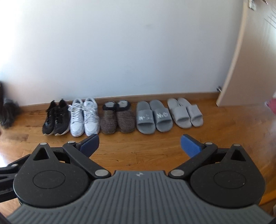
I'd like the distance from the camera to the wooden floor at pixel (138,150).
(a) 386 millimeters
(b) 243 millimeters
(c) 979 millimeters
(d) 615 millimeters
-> d
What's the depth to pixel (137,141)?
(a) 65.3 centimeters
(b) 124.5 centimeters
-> a
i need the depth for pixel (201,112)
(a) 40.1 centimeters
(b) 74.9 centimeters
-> b
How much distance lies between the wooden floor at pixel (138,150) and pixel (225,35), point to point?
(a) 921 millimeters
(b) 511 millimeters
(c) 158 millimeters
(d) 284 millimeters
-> a
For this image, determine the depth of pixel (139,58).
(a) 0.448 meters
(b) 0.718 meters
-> b
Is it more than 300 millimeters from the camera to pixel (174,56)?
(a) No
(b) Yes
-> b
